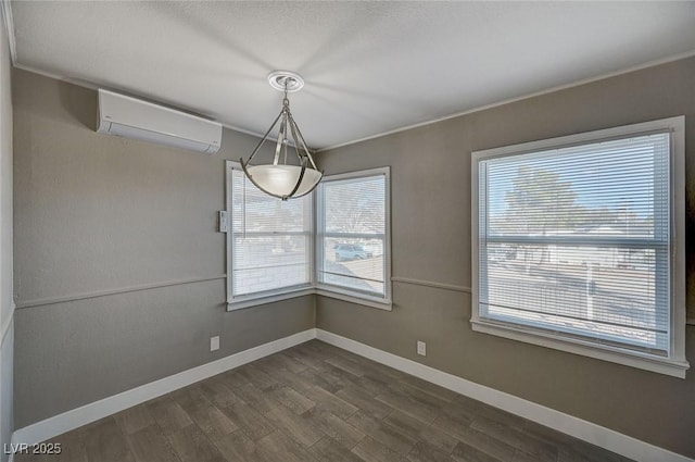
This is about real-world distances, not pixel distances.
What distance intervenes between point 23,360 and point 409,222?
10.2 feet

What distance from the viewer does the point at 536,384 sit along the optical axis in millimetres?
2273

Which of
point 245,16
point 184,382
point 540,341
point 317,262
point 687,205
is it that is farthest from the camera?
point 317,262

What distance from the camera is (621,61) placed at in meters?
1.83

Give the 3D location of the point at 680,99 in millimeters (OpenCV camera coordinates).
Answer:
(1986, -784, 1780)

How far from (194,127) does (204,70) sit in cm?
77

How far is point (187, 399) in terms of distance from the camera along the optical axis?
2545 mm

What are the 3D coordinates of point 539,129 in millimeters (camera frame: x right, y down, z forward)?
(1448, -763, 2254)

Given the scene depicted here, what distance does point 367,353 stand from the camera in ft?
11.0

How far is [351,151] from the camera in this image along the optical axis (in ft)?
11.6

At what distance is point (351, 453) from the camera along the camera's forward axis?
6.47 ft

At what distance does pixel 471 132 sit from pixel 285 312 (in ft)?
9.11

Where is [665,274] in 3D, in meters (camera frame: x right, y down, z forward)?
(1.92, 0.26, 1.80)

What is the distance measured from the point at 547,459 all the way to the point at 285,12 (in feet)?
9.81

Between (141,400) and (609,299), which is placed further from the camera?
(141,400)

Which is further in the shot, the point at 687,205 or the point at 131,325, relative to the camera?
the point at 131,325

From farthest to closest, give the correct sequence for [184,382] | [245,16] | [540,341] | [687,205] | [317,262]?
1. [317,262]
2. [184,382]
3. [540,341]
4. [687,205]
5. [245,16]

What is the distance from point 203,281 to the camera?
287 centimetres

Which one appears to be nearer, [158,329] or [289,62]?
[289,62]

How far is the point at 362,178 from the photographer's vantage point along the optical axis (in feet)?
11.2

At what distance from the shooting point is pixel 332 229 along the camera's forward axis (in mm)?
3738

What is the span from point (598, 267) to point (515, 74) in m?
1.42

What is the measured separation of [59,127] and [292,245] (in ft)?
7.48
